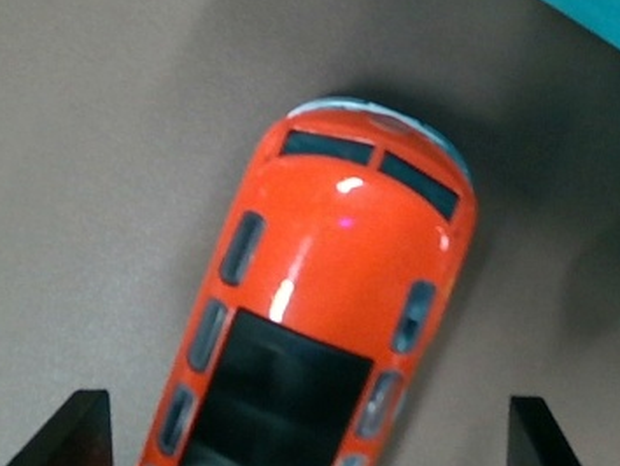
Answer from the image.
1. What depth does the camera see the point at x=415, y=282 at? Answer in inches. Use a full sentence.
The point at x=415, y=282 has a depth from the camera of 5.1 in.
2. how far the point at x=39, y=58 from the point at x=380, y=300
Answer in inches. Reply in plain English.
Straight-line distance, the point at x=39, y=58 to the point at x=380, y=300: 4.6 in.
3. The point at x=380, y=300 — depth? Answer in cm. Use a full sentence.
Seen from the camera, the point at x=380, y=300 lies at a depth of 12.7 cm.
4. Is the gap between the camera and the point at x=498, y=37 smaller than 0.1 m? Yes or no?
no
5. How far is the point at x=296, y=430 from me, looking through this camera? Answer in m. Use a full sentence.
The point at x=296, y=430 lies at roughly 0.131 m from the camera.
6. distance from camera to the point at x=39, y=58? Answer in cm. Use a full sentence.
The camera sees the point at x=39, y=58 at a depth of 18.1 cm.
